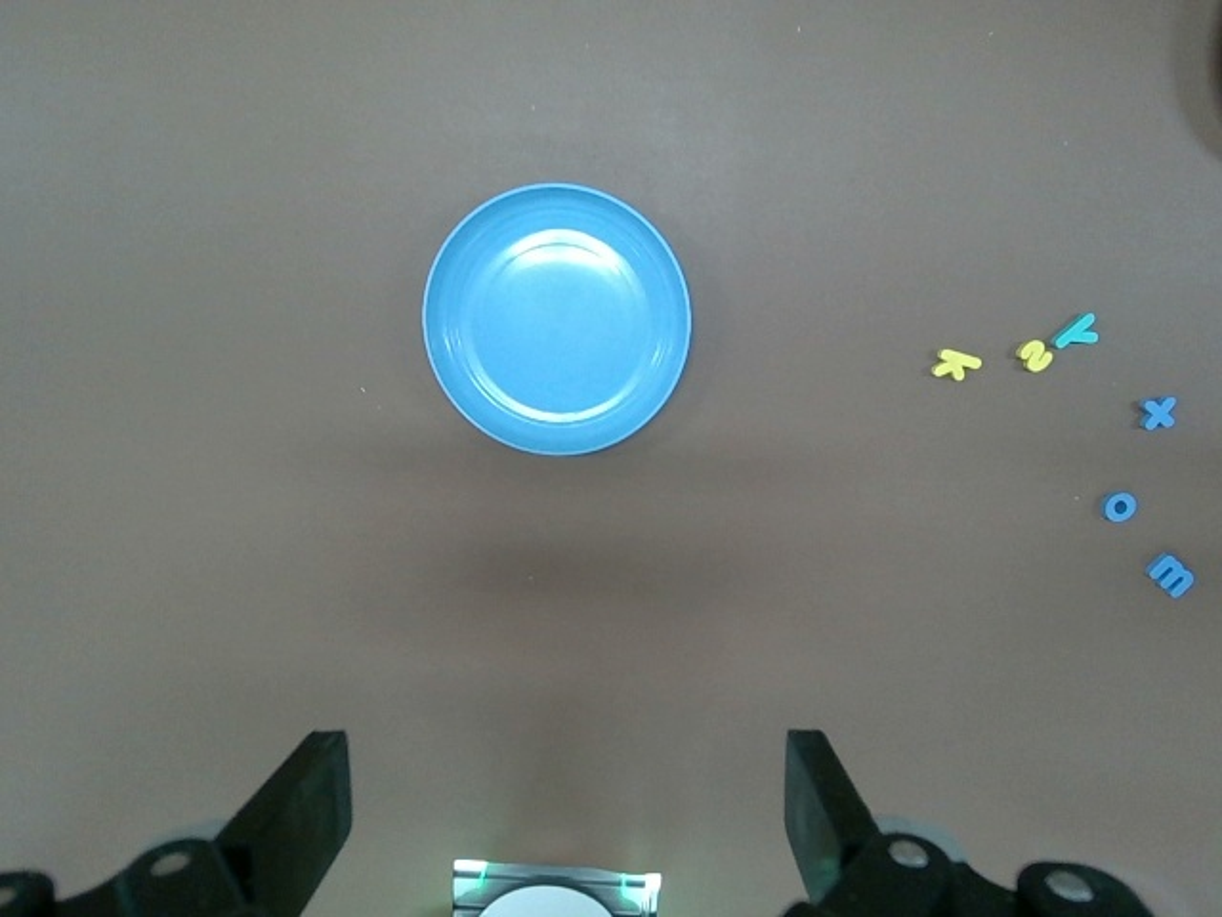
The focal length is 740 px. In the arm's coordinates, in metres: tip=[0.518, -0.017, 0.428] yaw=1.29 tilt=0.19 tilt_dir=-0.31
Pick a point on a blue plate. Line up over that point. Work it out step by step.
Blue plate: at (558, 306)
Where the gripper would land: (605, 397)
Error right in the image ≈ -0.035 m
Error up in the image ≈ 0.069 m
Image right, in the arm's axes = (cos(yaw), sin(yaw)) = (cos(1.29), sin(1.29)) = (0.277, 0.961)
Image up, in the arm's axes = (-sin(yaw), cos(yaw)) = (-0.961, 0.277)
Move = error right × image right + error up × image up = -0.035 × (0.277, 0.961) + 0.069 × (-0.961, 0.277) = (-0.076, -0.015) m
Target = tip + move = (0.518, -0.017) + (-0.076, -0.015) = (0.442, -0.032) m
Distance to move = √((-0.076)² + (-0.015)²) = 0.077 m
Lined up already (within 0.02 m)? 0.077 ≥ 0.02, so no
